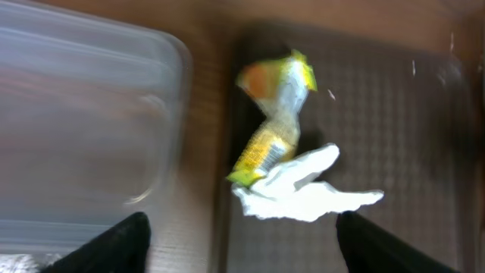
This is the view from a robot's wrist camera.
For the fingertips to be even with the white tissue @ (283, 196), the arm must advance 4.2 in.
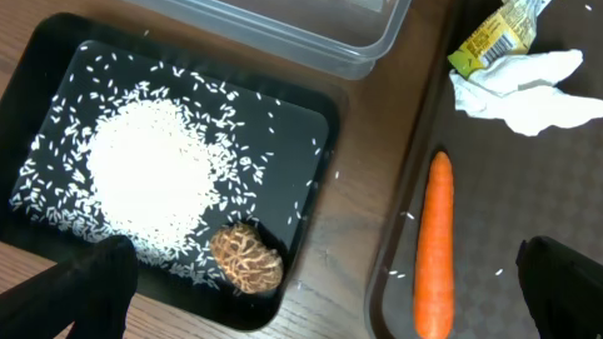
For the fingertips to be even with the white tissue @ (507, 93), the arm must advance 9.1 in.
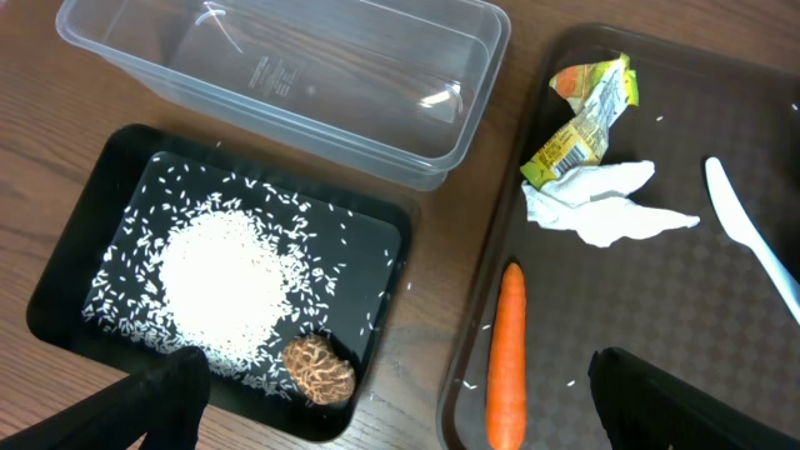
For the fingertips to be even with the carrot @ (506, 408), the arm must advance 5.5 in.
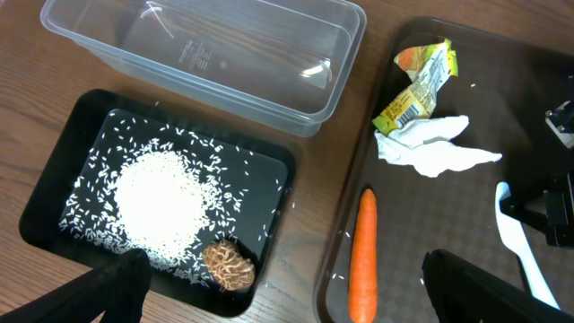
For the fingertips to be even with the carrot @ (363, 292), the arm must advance 5.5 in.
